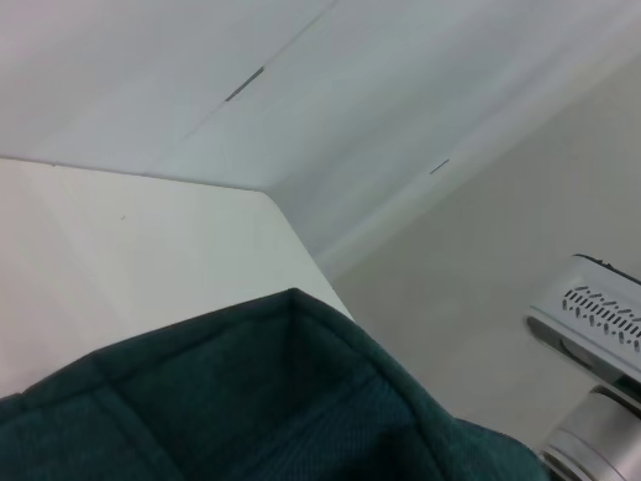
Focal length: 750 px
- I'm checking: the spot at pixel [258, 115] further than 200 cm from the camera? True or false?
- False.
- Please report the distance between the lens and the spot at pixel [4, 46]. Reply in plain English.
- 41.6 cm or so.
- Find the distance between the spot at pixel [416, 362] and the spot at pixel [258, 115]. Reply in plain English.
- My estimate is 92.3 cm.
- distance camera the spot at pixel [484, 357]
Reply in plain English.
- It's roughly 146.4 cm from the lens.
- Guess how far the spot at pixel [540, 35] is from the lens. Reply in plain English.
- The depth is 94.0 cm.
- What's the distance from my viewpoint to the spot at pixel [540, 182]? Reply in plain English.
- That's 141.5 cm.
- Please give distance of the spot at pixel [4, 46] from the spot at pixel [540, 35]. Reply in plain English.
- Just about 70.4 cm.
